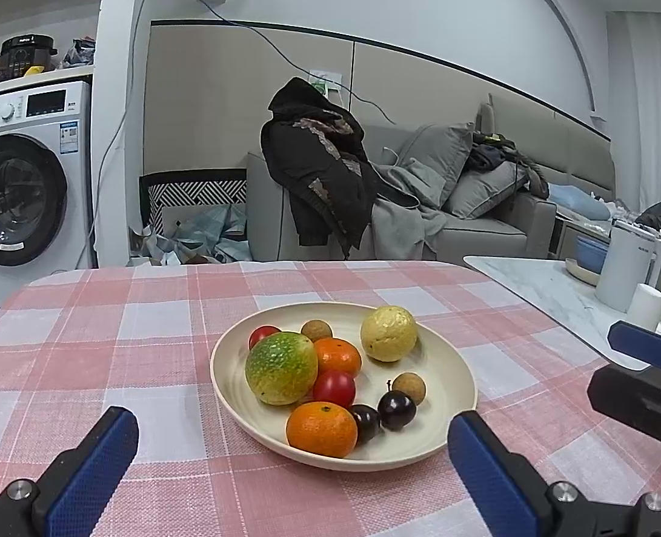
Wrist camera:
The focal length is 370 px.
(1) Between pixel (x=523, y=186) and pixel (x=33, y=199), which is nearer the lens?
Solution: pixel (x=33, y=199)
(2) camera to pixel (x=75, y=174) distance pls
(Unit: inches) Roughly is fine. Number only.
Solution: 40
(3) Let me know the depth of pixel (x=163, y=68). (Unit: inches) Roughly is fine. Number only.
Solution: 57
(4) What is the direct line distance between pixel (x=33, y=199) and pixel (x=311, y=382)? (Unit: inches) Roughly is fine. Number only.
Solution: 57
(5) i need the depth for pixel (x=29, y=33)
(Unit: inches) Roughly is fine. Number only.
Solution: 44
